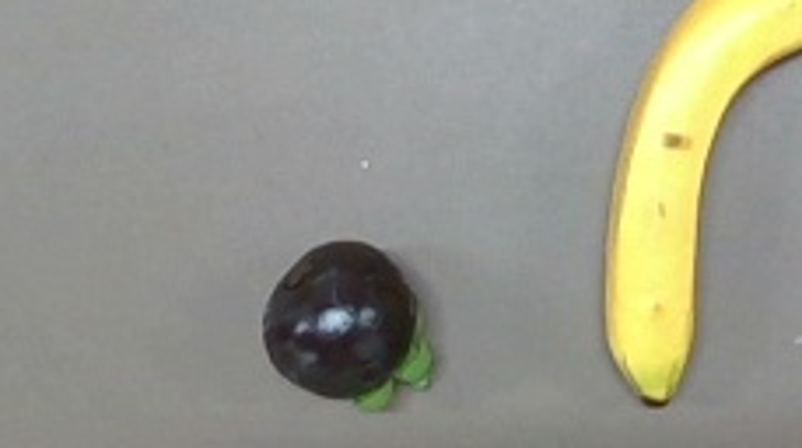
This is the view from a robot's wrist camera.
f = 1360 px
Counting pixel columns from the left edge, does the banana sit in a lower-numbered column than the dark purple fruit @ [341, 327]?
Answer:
no
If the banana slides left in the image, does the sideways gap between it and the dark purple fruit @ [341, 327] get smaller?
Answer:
yes
